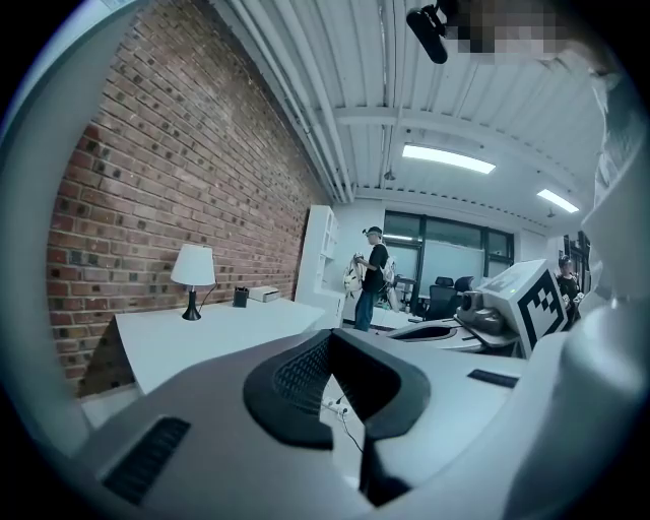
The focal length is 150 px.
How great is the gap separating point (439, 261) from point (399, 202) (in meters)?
1.629

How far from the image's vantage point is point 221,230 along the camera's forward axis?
88.1 centimetres

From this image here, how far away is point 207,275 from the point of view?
1.971 ft

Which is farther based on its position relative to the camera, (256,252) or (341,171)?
(341,171)

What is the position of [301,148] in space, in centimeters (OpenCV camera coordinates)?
(-32.1, -131.0, 162.9)

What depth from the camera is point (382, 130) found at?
1.606 meters

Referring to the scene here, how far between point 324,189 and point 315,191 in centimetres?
46.9

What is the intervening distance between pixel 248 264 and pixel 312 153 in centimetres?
166.6

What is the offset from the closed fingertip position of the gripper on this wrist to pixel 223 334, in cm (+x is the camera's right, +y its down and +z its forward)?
(-45.8, 28.8, 44.1)

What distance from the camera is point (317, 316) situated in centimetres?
107.2

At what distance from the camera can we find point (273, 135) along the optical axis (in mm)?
1134

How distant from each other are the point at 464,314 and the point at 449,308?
78.24 inches

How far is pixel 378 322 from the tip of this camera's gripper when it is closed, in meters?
3.445

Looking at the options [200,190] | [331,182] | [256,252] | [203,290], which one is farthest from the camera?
[331,182]

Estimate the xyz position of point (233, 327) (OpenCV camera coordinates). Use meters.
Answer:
(-0.459, 0.347, 0.638)

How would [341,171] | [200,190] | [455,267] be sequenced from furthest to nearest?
1. [455,267]
2. [341,171]
3. [200,190]

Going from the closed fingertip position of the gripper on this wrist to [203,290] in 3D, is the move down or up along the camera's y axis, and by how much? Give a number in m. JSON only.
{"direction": "down", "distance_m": 0.162}

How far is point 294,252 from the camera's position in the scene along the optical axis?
1911mm

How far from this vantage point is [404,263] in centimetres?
325.2

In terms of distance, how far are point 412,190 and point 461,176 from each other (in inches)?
40.66

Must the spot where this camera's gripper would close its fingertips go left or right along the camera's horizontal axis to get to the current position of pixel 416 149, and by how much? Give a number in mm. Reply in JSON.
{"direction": "right", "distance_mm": 983}

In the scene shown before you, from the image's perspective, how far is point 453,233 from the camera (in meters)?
3.038

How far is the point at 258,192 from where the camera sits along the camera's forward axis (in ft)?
3.748

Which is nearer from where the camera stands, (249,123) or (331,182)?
(249,123)

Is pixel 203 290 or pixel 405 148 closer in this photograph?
pixel 203 290

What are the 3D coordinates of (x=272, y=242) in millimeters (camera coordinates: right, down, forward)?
(-541, -140, 1460)

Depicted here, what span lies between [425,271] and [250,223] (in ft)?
11.454
